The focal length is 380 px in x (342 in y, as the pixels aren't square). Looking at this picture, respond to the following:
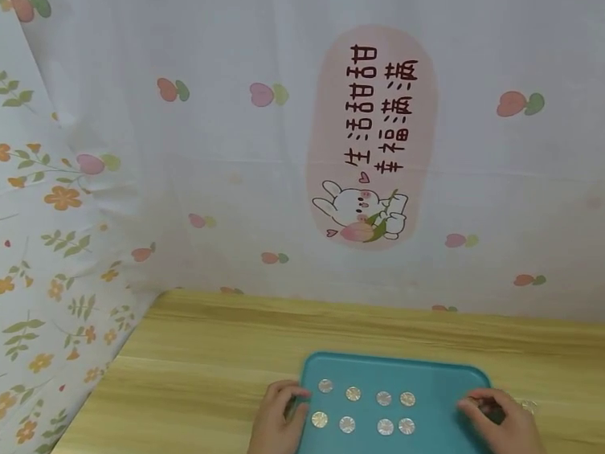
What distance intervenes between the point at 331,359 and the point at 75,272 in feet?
1.416

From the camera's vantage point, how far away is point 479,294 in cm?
67.4

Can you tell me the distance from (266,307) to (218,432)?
0.256m

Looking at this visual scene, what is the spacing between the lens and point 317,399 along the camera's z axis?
58.4 cm

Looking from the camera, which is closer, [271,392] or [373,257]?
[271,392]

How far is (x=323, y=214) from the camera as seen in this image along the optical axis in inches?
23.93

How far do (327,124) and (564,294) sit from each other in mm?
532

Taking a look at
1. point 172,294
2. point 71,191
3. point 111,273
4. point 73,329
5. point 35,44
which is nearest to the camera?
point 35,44

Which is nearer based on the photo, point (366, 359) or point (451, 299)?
point (366, 359)

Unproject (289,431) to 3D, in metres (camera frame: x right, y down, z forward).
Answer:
(-0.017, 0.309, 0.507)

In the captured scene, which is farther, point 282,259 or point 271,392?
point 282,259

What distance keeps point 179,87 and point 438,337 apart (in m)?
0.606

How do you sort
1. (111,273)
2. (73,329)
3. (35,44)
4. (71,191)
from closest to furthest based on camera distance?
1. (35,44)
2. (71,191)
3. (73,329)
4. (111,273)

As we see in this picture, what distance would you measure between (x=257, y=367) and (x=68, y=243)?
0.359 metres

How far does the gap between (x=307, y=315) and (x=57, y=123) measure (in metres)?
0.512

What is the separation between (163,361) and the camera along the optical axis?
65.8 centimetres

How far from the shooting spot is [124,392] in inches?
24.28

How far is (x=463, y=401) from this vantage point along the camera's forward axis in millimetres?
513

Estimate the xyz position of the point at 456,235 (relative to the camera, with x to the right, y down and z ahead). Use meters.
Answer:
(0.245, 0.015, 0.584)

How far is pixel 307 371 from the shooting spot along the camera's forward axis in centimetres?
62.1

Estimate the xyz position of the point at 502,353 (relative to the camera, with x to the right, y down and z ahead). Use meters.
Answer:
(0.348, 0.244, 0.630)

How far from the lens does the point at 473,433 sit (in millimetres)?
521

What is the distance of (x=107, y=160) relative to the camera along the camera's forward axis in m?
0.507
